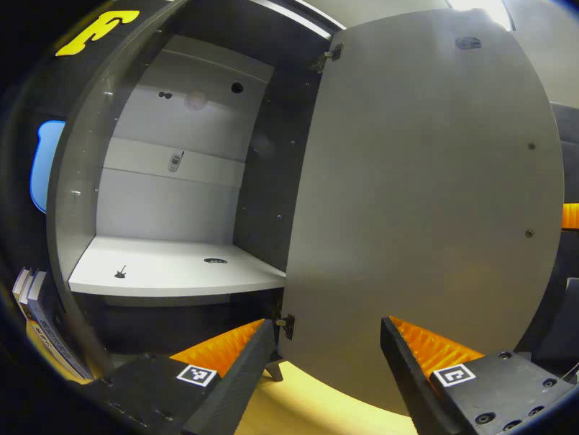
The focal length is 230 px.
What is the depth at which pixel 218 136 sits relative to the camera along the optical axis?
1.789 feet

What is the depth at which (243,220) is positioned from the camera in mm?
560

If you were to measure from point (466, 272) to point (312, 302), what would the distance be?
0.751ft

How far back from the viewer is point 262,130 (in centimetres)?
54.3

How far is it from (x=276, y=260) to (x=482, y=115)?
418mm

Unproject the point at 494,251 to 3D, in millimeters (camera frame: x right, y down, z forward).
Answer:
(182, 37, 144)

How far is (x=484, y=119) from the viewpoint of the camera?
150mm

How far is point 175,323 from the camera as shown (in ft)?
1.45

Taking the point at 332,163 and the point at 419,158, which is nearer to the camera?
the point at 419,158

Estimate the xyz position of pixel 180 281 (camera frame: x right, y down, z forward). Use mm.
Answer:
(-160, 102, 294)

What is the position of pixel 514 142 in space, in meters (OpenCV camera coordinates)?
(0.207, -0.081, 0.126)

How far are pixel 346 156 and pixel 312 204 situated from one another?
0.10 meters

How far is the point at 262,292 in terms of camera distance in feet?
1.51

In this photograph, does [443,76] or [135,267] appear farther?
[135,267]

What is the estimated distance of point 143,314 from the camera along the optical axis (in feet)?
1.42

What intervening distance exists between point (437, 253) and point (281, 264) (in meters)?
0.29

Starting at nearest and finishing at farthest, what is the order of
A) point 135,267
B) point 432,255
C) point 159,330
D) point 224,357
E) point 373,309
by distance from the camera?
point 224,357
point 432,255
point 373,309
point 135,267
point 159,330

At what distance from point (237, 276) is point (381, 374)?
27.3 centimetres

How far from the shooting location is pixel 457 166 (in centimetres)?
17.8

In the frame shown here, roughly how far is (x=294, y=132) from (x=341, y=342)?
16.68 inches

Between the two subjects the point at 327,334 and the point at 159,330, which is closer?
the point at 327,334

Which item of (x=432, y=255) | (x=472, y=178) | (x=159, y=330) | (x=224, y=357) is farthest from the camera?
(x=159, y=330)

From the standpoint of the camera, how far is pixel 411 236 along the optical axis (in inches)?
8.54
